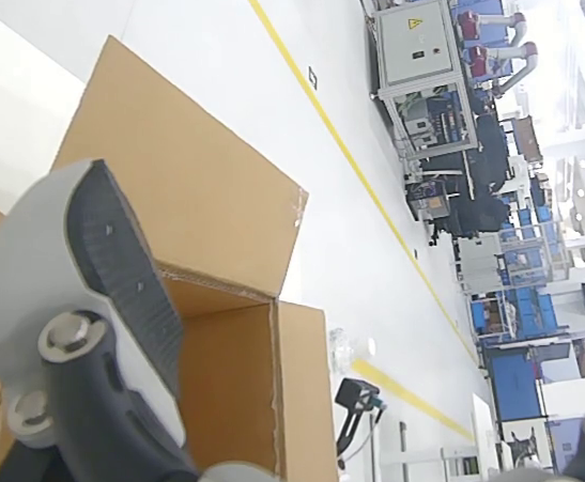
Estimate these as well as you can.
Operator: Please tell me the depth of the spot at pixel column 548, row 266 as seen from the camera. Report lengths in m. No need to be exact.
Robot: The depth is 6.5 m.
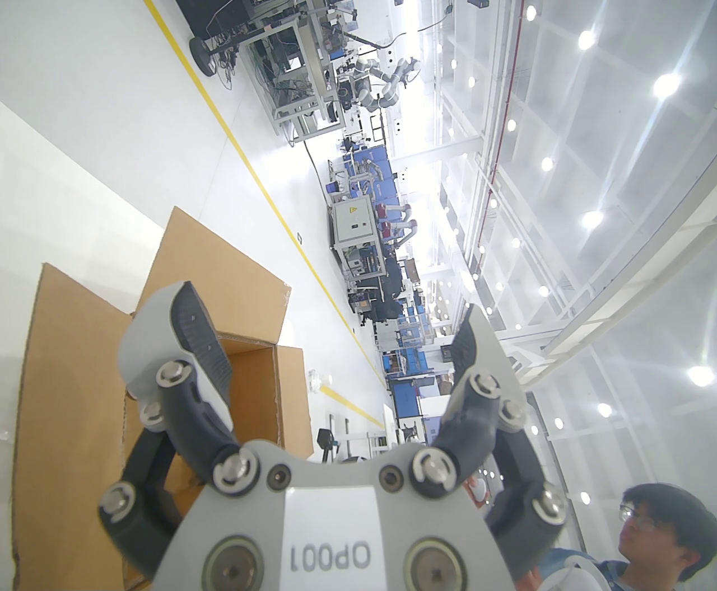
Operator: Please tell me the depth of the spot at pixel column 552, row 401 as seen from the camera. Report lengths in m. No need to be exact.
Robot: The depth is 6.8 m.
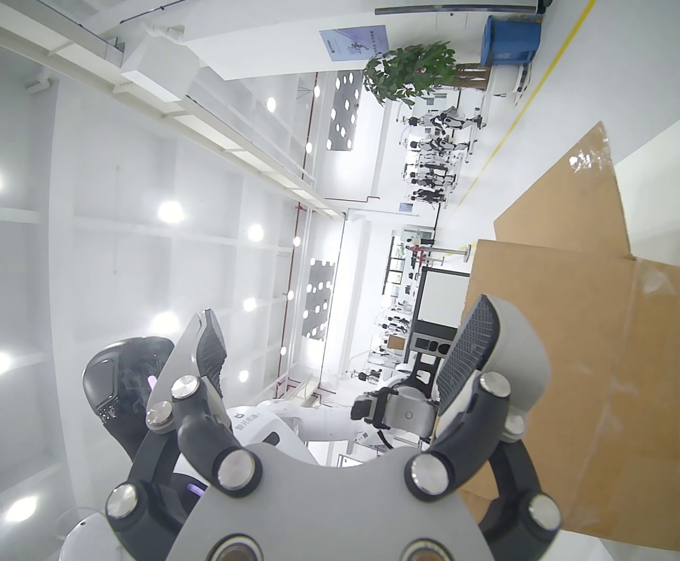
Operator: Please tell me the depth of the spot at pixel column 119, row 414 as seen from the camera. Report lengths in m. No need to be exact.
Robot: The depth is 0.5 m.
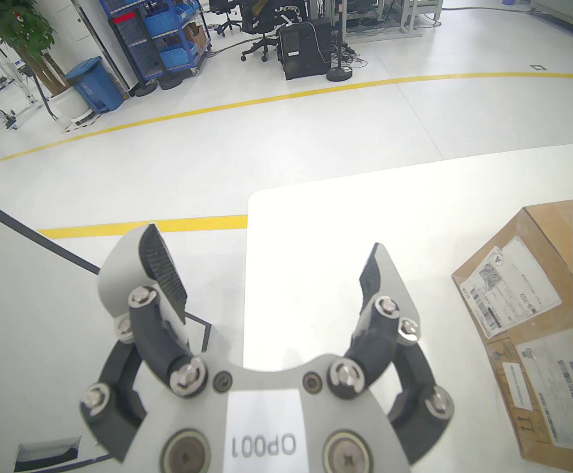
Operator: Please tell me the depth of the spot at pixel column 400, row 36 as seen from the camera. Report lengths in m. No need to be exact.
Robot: The depth is 2.4 m.
